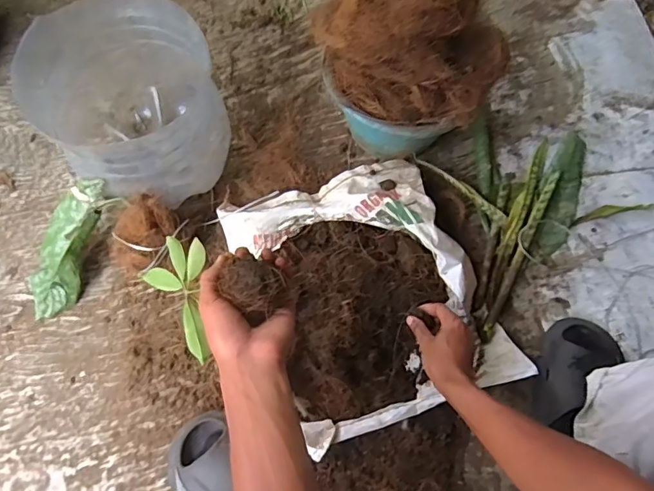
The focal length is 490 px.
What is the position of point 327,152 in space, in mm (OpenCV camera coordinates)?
(1, -165, 869)

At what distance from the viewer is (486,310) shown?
0.761 meters

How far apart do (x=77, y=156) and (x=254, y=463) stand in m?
0.501

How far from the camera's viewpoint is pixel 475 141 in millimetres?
851

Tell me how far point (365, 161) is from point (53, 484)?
0.688 meters

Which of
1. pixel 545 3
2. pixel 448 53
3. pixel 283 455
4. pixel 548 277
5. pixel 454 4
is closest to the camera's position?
pixel 283 455

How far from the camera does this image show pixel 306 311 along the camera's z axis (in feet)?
2.331

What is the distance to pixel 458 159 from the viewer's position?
0.867 meters

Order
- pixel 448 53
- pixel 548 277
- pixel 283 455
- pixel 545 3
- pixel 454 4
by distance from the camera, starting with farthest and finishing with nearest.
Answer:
1. pixel 545 3
2. pixel 548 277
3. pixel 448 53
4. pixel 454 4
5. pixel 283 455

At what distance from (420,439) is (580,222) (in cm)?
44.9

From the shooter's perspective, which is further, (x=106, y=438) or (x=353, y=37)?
(x=106, y=438)

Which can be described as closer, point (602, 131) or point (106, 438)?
point (106, 438)

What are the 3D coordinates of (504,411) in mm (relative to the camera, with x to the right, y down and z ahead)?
(188, 176, 518)

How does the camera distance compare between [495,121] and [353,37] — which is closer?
[353,37]

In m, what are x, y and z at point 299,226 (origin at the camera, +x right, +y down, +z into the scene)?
(-0.044, -0.030, 0.778)

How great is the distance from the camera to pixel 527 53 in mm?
958

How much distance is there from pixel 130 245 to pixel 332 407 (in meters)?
0.363

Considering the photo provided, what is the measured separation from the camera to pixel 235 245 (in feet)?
2.508

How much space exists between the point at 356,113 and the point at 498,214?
0.294 metres

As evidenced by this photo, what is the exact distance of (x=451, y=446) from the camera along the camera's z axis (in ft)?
2.265

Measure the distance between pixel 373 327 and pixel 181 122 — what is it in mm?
396

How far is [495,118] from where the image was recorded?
0.892 meters

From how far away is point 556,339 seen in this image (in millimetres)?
730
